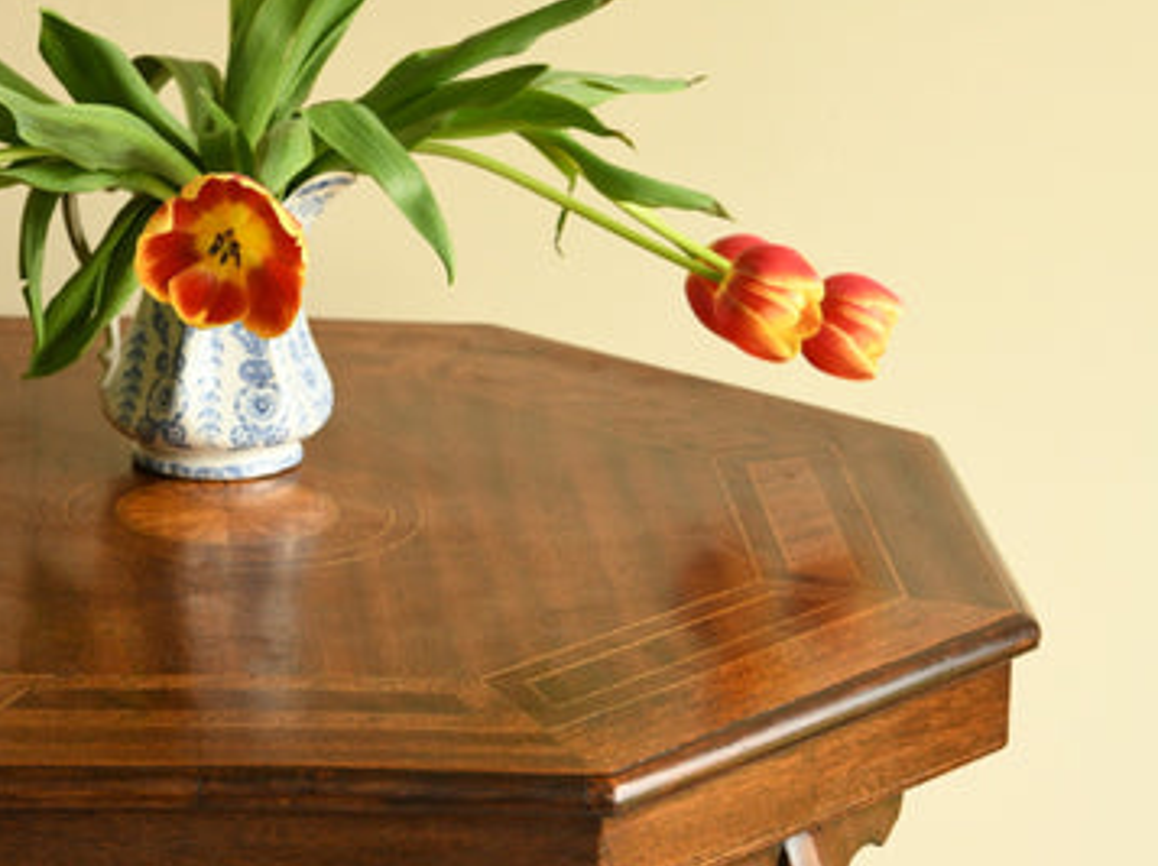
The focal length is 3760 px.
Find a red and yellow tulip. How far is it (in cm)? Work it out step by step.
Pixel: (225, 257)
Edge pixels: (147, 222), (303, 290)
Size in the image = √((303 − 147)² + (290 − 222)²) = 170 px
Actual size ≈ 7.7 cm
Distance = focal length × actual size ÷ size in the image = 3760 × 7.7 ÷ 170 = 170.3 cm
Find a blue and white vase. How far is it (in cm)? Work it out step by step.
Pixel: (218, 384)
Edge pixels: (134, 458), (348, 183)
Size in the image = √((348 − 134)² + (458 − 183)²) = 348 px
Actual size ≈ 16.7 cm
Distance = focal length × actual size ÷ size in the image = 3760 × 16.7 ÷ 348 = 180.4 cm
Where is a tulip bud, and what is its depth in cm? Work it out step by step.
Pixel: (760, 296)
Edge pixels: (695, 274), (815, 329)
Size in the image = √((815 − 695)² + (329 − 274)²) = 132 px
Actual size ≈ 6.3 cm
Distance = focal length × actual size ÷ size in the image = 3760 × 6.3 ÷ 132 = 179.5 cm
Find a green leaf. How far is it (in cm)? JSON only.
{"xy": [300, 11], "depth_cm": 179.3}
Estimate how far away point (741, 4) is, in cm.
215.6
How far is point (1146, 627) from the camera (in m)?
2.289
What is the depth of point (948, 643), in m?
1.669
